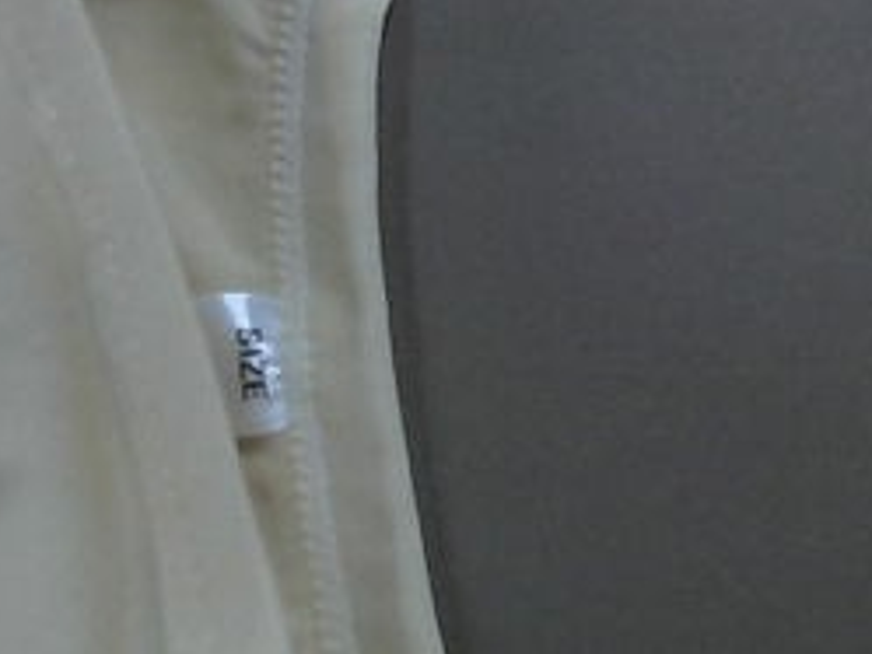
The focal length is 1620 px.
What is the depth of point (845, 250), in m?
0.230
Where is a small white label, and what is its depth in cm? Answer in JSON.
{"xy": [239, 320], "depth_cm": 23.2}
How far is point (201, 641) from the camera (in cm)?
22.1
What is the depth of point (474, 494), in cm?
22.8
